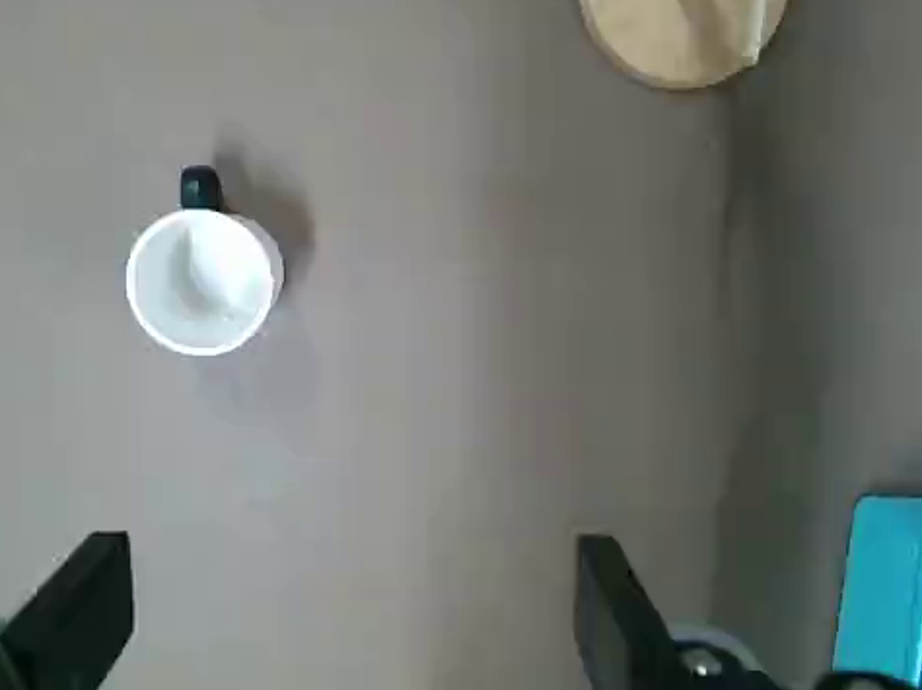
What's the remaining forward stroke to the mug?
1. 8 in 2. 33 in 3. 17 in
Answer:
3. 17 in
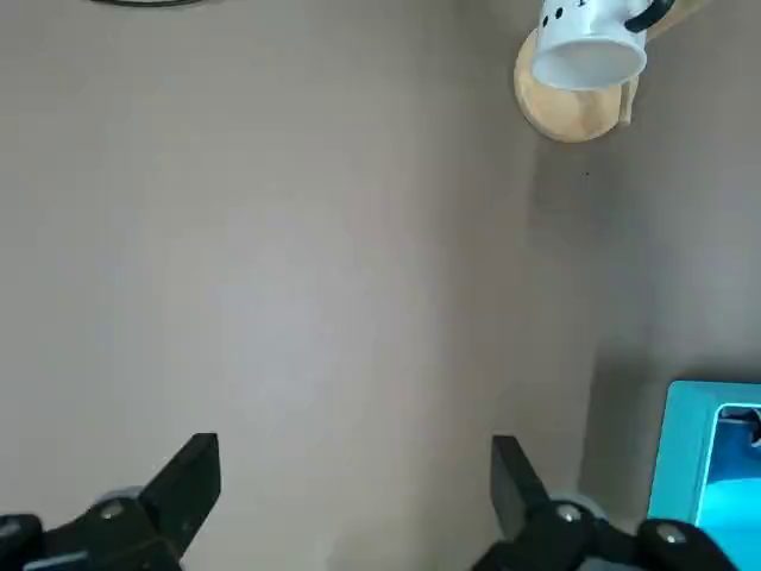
What's the remaining forward stroke to the mug?
1. 21 in 2. 10 in 3. 44 in
Answer:
2. 10 in
